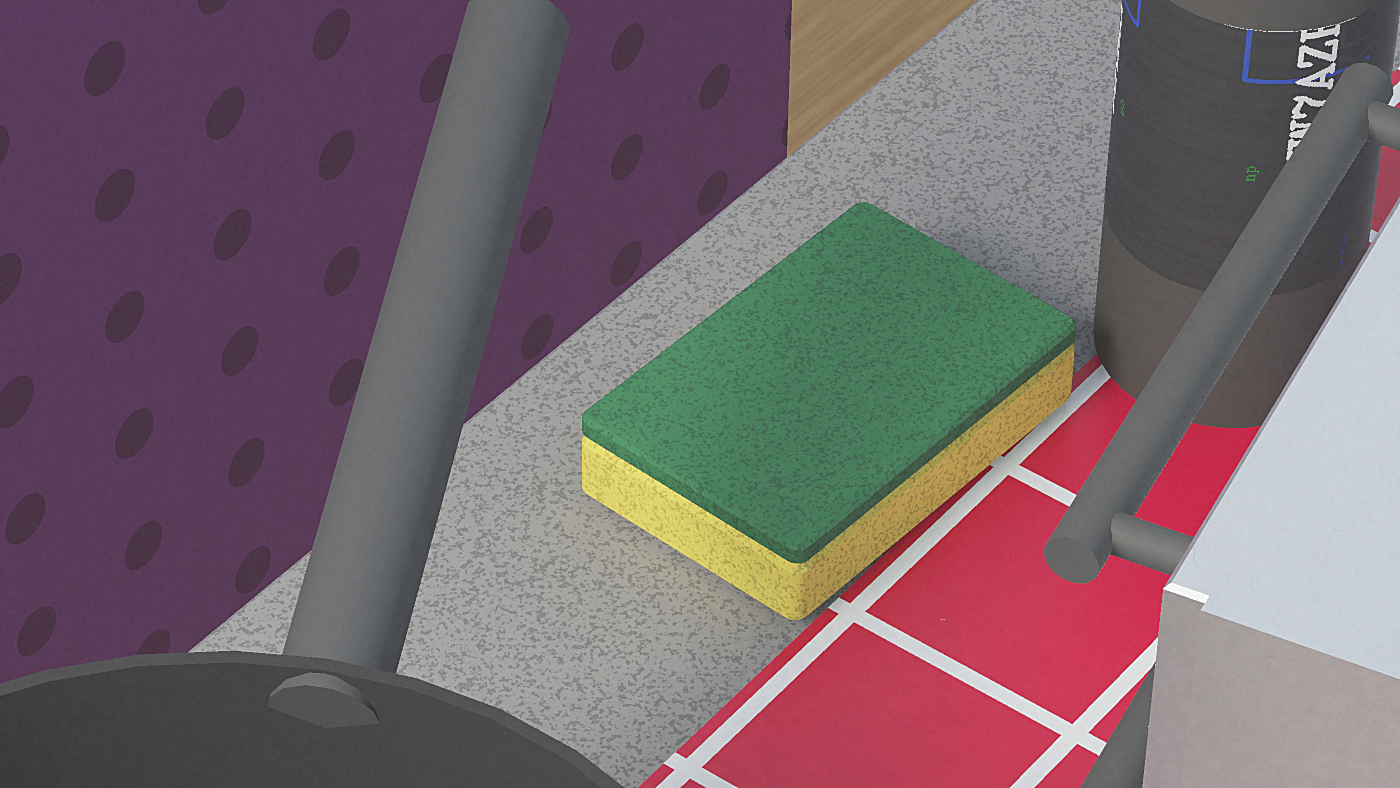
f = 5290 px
[INFO] direct distance the sponge at (827, 408)–the surface at (1249, 375): 10 cm
[INFO] the surface at (1184, 393) vs the sponge at (827, 408) nearer: the surface at (1184, 393)
[INFO] foreground pick, the surface at (854, 422) vs the surface at (299, 720): the surface at (299, 720)
